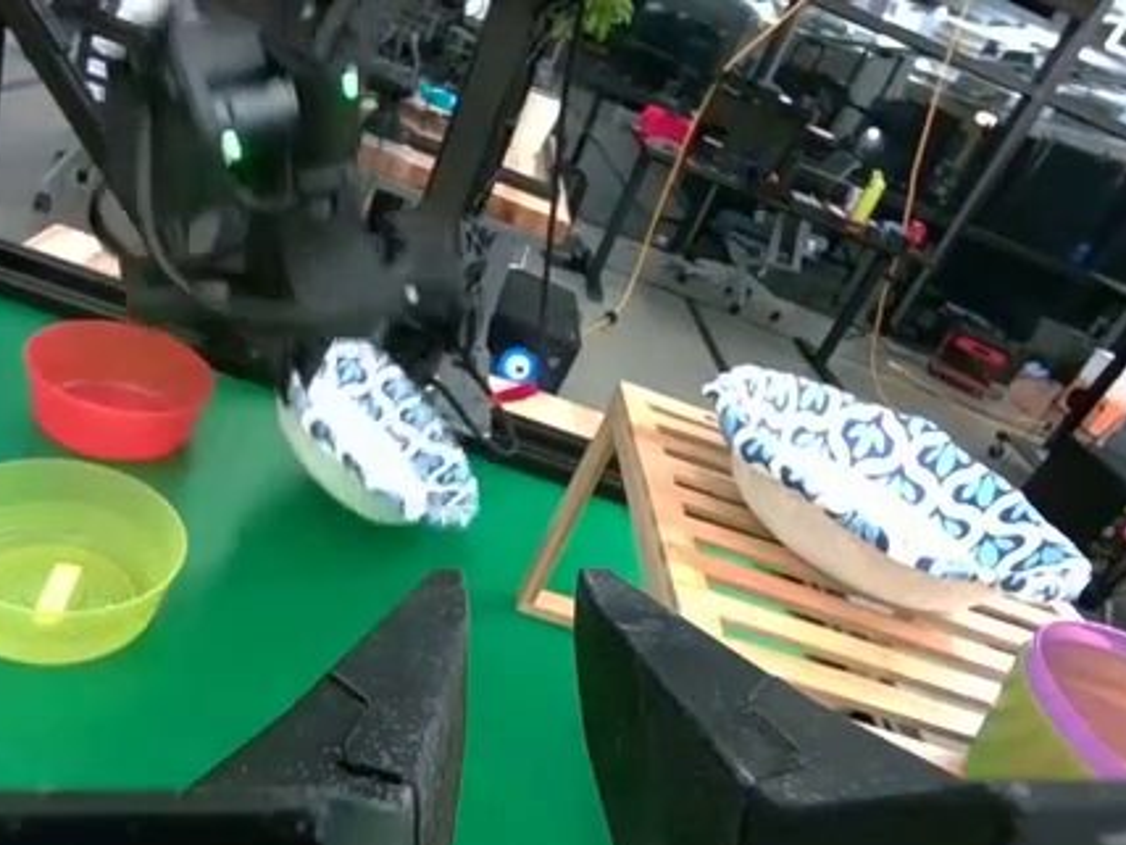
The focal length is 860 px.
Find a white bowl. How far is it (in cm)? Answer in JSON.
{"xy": [835, 438], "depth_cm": 42.6}
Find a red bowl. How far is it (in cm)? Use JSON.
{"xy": [122, 383], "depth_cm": 63.3}
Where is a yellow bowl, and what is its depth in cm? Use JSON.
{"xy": [56, 540], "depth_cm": 48.0}
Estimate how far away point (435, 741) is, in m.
0.067
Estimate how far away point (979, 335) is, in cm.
365.4
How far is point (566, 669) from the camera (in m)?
0.538
